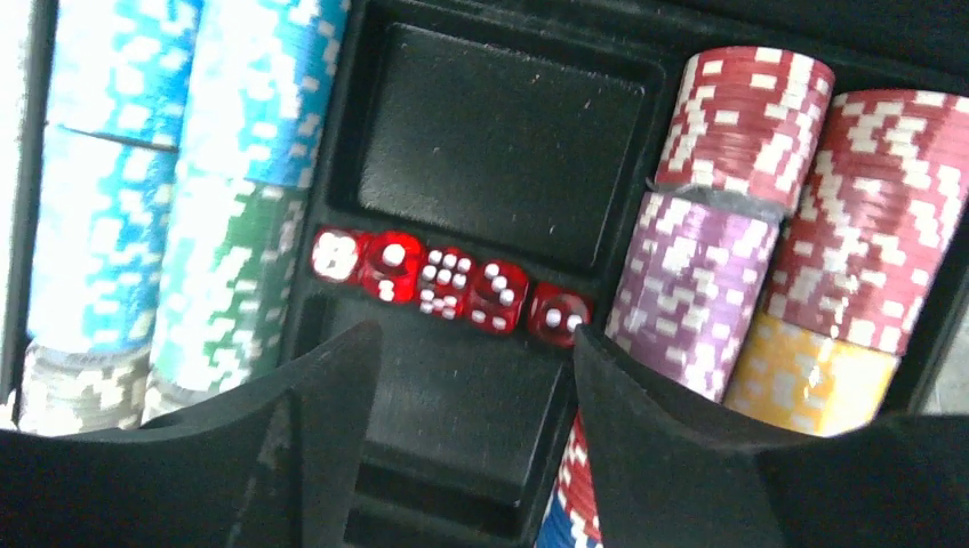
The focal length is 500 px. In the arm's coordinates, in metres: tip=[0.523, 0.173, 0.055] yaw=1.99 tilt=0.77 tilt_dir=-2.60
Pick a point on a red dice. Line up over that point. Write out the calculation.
Red dice: at (451, 282)
Spot straight below the gripper: (481, 323)
Gap right in the image ≈ -0.010 m
Gap up in the image ≈ 0.013 m
Image right, in the arm's axes = (cos(yaw), sin(yaw)) = (cos(1.99), sin(1.99)) = (-0.407, 0.913)
Image up, in the arm's axes = (-sin(yaw), cos(yaw)) = (-0.913, -0.407)
Move = gap right * image right + gap up * image up = -0.010 * (-0.407, 0.913) + 0.013 * (-0.913, -0.407) = (-0.008, -0.014) m
Goal = tip + move = (0.523, 0.173) + (-0.008, -0.014) = (0.515, 0.159) m
Distance to move = sqrt((-0.008)^2 + (-0.014)^2) = 0.016 m
Already lined up (within 0.02 m)? 0.016 < 0.02, so yes
